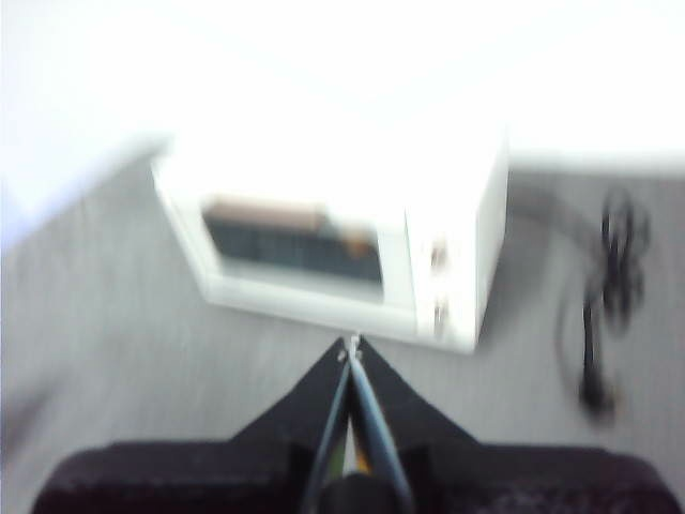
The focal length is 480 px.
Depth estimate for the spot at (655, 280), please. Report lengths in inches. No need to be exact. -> About 22 in from the camera.
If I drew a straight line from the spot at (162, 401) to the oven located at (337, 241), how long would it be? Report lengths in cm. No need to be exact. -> About 27 cm apart.
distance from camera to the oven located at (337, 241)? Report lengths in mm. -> Looks like 502 mm.
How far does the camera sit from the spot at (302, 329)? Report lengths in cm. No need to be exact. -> It's 60 cm away.
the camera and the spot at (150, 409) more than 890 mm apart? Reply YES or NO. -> NO
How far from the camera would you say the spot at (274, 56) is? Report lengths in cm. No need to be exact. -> 82 cm or so.
